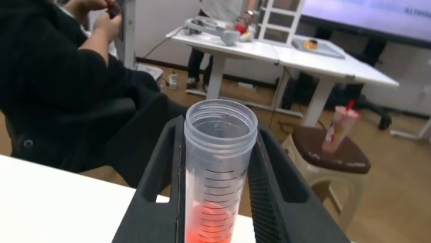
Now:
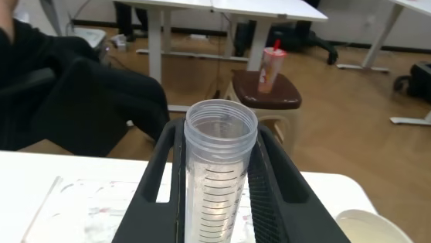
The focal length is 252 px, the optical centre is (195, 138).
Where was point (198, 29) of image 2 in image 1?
[247, 79]
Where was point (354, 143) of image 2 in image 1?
[417, 221]
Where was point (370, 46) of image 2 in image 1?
[428, 117]
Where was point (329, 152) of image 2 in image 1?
[387, 227]
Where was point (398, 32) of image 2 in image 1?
out of view
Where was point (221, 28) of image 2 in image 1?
[271, 80]
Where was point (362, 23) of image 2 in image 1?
[418, 93]
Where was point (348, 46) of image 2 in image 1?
[401, 113]
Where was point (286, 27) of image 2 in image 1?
[337, 87]
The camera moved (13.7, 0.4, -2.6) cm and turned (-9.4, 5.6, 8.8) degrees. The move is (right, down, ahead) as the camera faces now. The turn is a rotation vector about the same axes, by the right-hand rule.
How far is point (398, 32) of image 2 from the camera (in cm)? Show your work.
Same point in image 1: out of view, so can't triangulate
Depth by eye ≈ 296.2 cm
